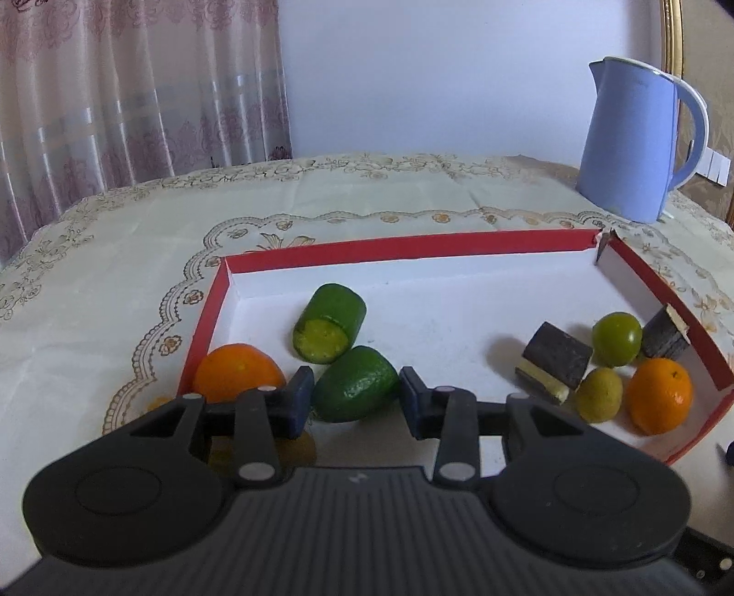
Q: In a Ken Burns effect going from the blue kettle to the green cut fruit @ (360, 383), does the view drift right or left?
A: Left
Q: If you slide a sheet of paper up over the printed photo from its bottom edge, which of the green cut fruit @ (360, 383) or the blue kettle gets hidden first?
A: The green cut fruit
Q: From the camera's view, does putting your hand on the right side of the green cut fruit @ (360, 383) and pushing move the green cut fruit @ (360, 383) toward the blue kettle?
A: No
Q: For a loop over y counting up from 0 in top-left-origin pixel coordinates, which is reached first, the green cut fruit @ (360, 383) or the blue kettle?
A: The blue kettle
